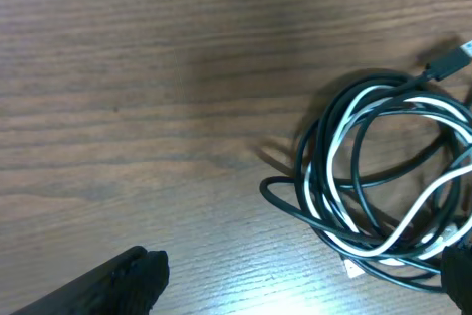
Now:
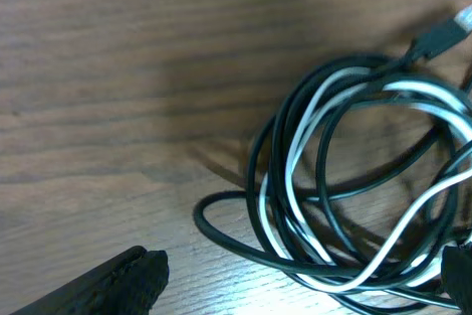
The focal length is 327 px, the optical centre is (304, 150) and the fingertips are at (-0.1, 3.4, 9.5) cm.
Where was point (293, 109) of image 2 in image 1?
[334, 113]
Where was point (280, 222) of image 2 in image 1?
[321, 205]
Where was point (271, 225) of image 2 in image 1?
[312, 206]
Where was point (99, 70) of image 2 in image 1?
[181, 78]
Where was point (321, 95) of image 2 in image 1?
[356, 104]
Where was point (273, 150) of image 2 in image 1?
[317, 145]
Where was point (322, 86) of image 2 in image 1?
[356, 97]
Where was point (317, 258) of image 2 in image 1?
[349, 230]
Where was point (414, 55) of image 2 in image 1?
[427, 77]
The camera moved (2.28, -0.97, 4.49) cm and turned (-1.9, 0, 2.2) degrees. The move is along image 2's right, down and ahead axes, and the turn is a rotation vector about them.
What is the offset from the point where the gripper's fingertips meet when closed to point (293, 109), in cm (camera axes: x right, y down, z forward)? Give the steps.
Match in image 1: (334, 113)
Lens distortion: small
With the camera's turn undone = (334, 113) rotated by (1.9, 0, -2.2) degrees = (332, 101)
Parallax in x = 332 - 293 = 39 px
Pixels from centre = 332 - 304 = 28 px
Depth = (focal length × move right - pixels from centre × move ahead) / parallax = (327 × 2.28 - 28 × 4.49) / 39 = (745.56 - 125.72) / 39 = 619.84 / 39 = 15.9 cm
Right of the camera = (x - centre x) × depth / focal length = (293 - 304) × 15.9 / 327 = -0.5 cm
Down from the camera = (y - centre y) × depth / focal length = (109 - 150) × 15.9 / 327 = -2.0 cm
From the fingertips = (right, down, depth) - fingertips = (-0.5, -2.0, 15.9) - (-0.1, 3.4, 9.5) = (-0.4, -5.4, 6.4) cm
If I closed now, would that point be between the fingertips? no
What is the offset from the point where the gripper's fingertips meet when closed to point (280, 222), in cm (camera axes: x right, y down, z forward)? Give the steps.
Match in image 1: (321, 205)
Lens distortion: small
With the camera's turn undone = (321, 205) rotated by (1.9, 0, -2.2) degrees = (323, 193)
Parallax in x = 323 - 280 = 43 px
Pixels from centre = 323 - 304 = 19 px
Depth = (focal length × move right - pixels from centre × move ahead) / parallax = (327 × 2.28 - 19 × 4.49) / 43 = (745.56 - 85.31) / 43 = 660.25 / 43 = 15.4 cm
Right of the camera = (x - centre x) × depth / focal length = (280 - 304) × 15.4 / 327 = -1.1 cm
Down from the camera = (y - centre y) × depth / focal length = (222 - 150) × 15.4 / 327 = 3.4 cm
From the fingertips = (right, down, depth) - fingertips = (-1.1, 3.4, 15.4) - (-0.1, 3.4, 9.5) = (-1.0, 0.0, 5.9) cm
If I closed now, would that point be between the fingertips? no
